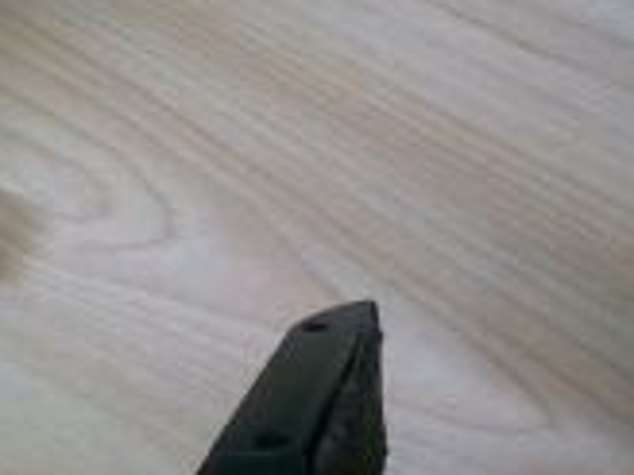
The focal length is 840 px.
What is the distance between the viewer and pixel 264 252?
6.05 inches

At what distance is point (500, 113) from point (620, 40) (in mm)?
23

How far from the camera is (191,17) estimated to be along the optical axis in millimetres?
161

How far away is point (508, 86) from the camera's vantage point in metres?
0.139

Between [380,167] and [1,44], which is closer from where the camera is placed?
[380,167]

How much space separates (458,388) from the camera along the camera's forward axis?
139 millimetres

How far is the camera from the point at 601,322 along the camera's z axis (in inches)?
5.15

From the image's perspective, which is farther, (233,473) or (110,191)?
(110,191)

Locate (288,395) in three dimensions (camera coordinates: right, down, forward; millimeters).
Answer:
(-3, 15, 81)

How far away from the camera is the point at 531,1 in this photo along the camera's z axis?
138 millimetres

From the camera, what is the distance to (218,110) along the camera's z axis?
15.8 cm

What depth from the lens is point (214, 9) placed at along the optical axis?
0.159m

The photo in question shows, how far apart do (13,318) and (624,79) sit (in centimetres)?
12.0

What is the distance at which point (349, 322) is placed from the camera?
98mm

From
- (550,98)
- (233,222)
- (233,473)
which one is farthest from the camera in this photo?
(233,222)

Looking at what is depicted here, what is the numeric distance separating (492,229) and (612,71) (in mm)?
32

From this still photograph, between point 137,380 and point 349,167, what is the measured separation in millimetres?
55

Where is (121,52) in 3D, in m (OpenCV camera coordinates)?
(-0.034, -0.033, 0.166)

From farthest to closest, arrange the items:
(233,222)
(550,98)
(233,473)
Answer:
1. (233,222)
2. (550,98)
3. (233,473)

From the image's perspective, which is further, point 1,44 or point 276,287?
point 1,44

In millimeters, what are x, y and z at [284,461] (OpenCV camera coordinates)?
(-3, 18, 70)

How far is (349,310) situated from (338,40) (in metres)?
0.063
